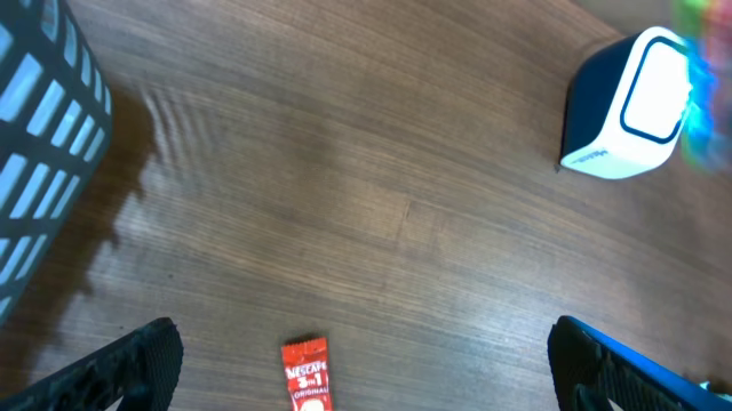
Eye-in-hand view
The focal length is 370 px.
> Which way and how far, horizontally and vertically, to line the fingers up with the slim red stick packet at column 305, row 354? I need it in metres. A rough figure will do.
Shift 0.05 m left and 0.16 m down.
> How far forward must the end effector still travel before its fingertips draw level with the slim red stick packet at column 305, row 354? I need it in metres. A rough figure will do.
0.13 m more.
